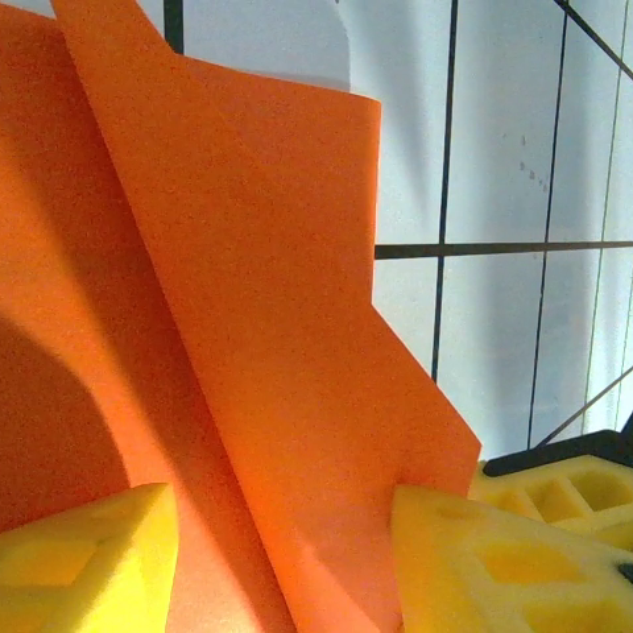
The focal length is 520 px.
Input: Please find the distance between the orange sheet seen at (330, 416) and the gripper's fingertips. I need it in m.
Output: approx 0.020 m
